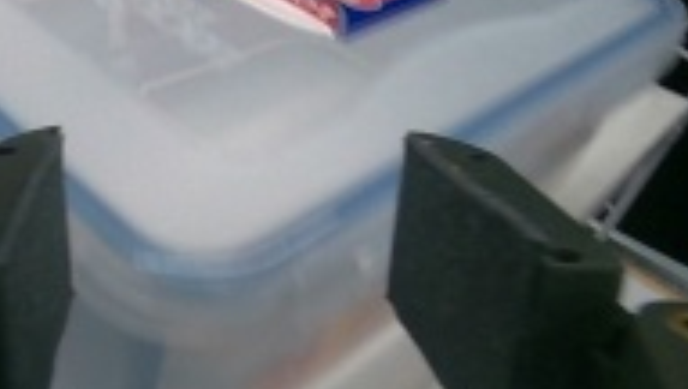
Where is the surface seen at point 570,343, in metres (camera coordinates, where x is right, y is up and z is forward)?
(0.023, -0.016, 0.087)

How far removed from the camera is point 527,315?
8.6 centimetres

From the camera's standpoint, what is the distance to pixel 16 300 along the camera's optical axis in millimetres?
80

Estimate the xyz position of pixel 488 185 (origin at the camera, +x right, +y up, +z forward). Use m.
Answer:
(0.017, 0.001, 0.099)

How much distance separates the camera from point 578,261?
8.7 centimetres

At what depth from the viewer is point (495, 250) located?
0.092 m

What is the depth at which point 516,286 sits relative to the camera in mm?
88

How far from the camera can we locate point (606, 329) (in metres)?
0.087

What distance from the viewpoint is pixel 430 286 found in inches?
4.19

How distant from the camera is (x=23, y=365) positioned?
0.081m

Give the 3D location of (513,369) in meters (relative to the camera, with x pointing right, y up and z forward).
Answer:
(0.018, -0.019, 0.088)

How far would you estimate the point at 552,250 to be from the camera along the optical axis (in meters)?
0.086
